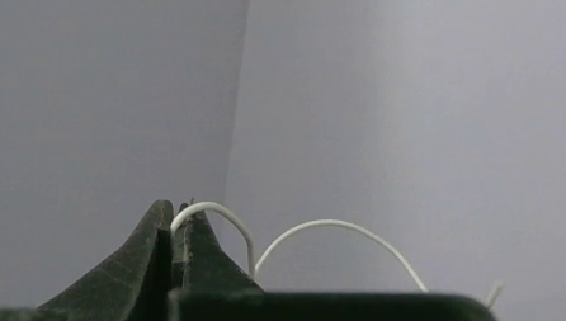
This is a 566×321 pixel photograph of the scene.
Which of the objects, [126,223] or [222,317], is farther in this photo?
[126,223]

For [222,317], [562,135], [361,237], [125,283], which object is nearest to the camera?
[222,317]

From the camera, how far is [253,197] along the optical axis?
696mm

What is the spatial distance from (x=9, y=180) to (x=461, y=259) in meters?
0.453

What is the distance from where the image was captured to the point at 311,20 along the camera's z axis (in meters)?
0.604

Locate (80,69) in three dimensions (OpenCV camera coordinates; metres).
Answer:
(-0.224, -0.101, 0.582)

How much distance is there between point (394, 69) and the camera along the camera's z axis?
0.511m

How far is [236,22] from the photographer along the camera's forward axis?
68.5cm

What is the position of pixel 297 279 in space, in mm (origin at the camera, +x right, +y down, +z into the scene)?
(14, 133, 629)

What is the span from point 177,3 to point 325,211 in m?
0.293

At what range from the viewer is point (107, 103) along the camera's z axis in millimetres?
609

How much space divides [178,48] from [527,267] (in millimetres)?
428

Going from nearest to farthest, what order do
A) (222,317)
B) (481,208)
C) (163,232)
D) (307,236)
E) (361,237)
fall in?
(222,317)
(163,232)
(481,208)
(361,237)
(307,236)

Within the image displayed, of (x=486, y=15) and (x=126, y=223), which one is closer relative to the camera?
(x=486, y=15)

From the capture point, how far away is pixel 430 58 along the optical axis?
480 millimetres

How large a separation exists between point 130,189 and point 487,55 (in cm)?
41.8

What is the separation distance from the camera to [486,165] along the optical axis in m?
0.434

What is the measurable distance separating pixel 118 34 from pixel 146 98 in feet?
0.268

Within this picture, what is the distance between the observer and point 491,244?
433 mm

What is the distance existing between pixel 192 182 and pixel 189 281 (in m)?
0.625

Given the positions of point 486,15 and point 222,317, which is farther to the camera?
point 486,15

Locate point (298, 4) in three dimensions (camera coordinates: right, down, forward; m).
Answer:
(0.016, -0.175, 0.622)

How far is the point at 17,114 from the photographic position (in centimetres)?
55.4
